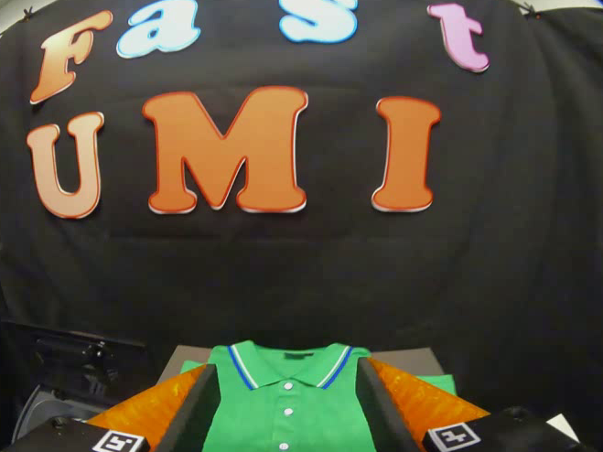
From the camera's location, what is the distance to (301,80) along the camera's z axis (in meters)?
0.599

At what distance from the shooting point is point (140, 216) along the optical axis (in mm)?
663

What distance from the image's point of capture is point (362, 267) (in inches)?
29.35

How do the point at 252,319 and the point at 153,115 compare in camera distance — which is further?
the point at 252,319

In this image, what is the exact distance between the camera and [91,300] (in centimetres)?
73.0

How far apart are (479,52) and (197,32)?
0.762 metres

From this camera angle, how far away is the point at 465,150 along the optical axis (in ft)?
2.193

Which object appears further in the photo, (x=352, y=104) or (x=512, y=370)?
(x=512, y=370)

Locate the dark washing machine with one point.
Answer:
[59, 400]

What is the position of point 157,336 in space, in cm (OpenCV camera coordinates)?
(-44.3, 38.8, 77.3)

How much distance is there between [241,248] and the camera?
70.7cm

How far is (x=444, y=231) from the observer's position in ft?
2.399

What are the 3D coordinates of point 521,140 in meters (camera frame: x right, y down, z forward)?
(0.657, -0.301, 0.655)

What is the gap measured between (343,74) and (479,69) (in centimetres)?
41.9

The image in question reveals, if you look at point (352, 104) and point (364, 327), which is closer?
point (352, 104)

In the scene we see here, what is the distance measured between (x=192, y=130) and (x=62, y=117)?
424mm

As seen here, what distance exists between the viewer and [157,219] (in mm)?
669

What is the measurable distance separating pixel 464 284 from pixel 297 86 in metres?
0.774
